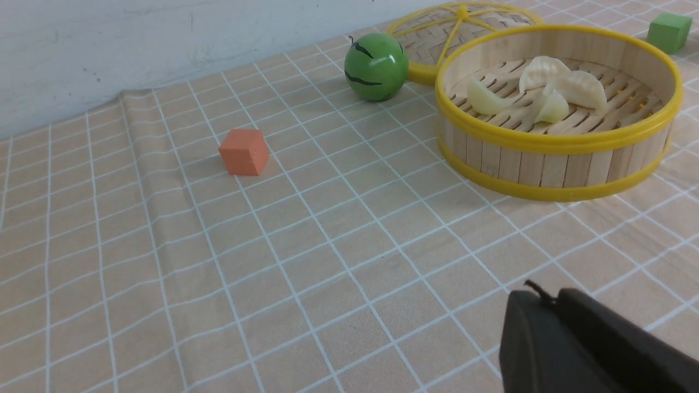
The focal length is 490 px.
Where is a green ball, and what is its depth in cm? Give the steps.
Position in the image: (377, 58)
Endpoints: (373, 100), (379, 33)
Size in pixels = sqrt((379 - 373)^2 + (100 - 33)^2) = 67 px
Actual size: about 7.6 cm
Distance = focal length * actual size / size in pixels = 490 * 7.6 / 67 = 55.6 cm
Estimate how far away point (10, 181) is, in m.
0.591
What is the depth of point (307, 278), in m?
0.413
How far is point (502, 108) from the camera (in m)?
0.485
